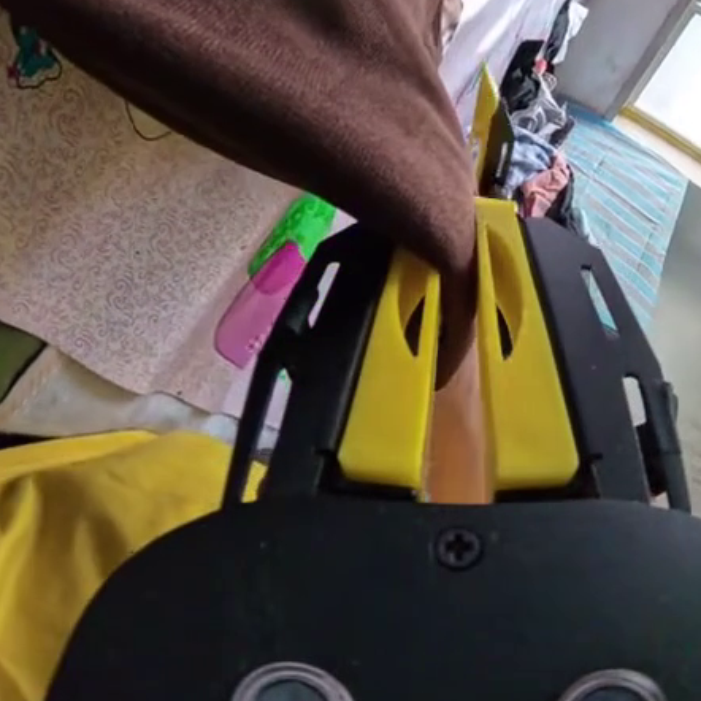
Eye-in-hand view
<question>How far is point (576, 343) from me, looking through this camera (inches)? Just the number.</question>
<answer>3.0</answer>
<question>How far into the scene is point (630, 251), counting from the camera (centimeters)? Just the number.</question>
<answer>191.0</answer>
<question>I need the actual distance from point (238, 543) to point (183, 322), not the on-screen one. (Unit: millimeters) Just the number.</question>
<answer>288</answer>
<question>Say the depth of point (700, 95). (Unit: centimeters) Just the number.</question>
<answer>175.9</answer>
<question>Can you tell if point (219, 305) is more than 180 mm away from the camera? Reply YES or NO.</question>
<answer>YES</answer>
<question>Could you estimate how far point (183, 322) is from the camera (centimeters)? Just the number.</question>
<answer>32.5</answer>
